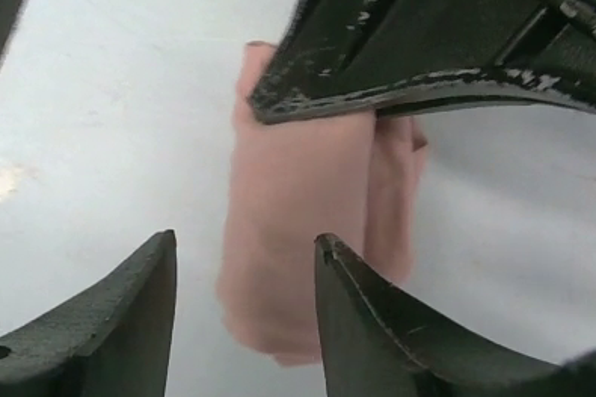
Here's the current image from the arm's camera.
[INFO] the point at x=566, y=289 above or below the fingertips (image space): below
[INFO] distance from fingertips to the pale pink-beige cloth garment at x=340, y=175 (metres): 0.042
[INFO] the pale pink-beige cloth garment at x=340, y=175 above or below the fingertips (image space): above
